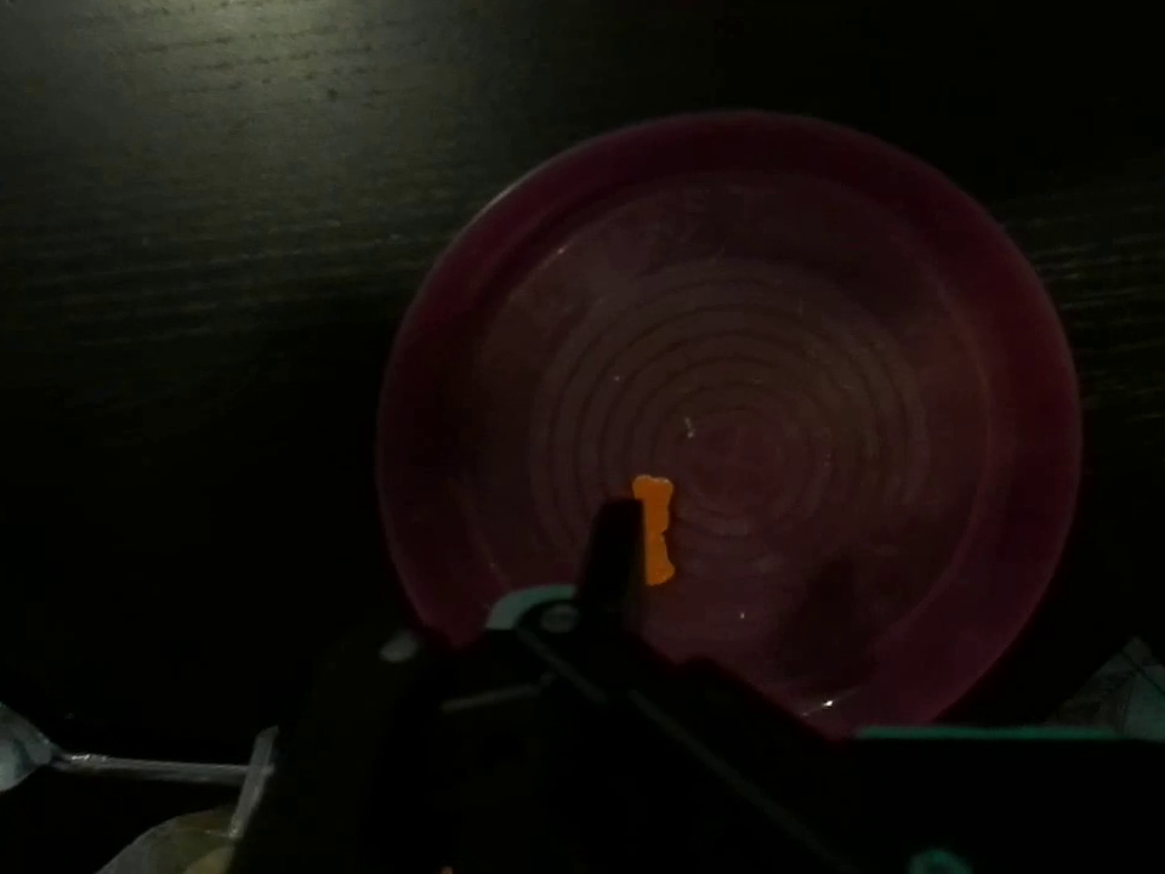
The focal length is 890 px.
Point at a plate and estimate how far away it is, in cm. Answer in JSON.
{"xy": [1026, 363], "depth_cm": 23.9}
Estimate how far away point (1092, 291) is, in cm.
24.7
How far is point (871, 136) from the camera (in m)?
0.233
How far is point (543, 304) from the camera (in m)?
0.237
